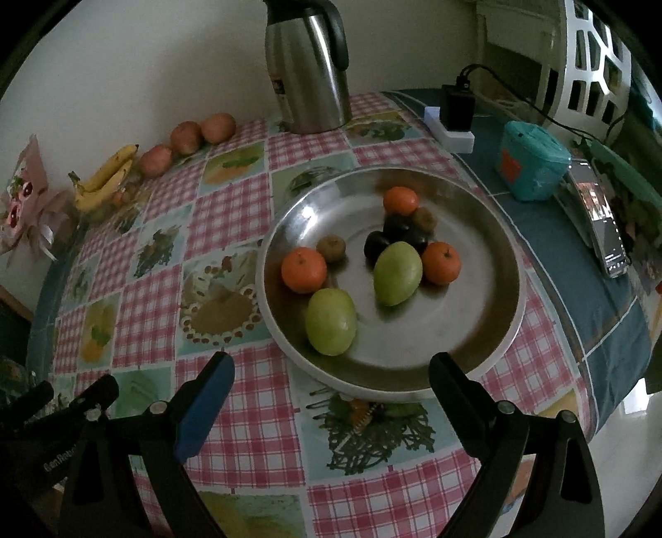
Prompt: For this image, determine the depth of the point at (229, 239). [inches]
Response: 11.3 inches

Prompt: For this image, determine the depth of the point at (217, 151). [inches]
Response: 16.4 inches

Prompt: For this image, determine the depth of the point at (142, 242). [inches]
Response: 13.0 inches

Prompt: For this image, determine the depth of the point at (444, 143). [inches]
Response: 12.2 inches

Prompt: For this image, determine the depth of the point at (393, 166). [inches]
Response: 10.1 inches

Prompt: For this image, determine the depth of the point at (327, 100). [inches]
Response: 13.4 inches

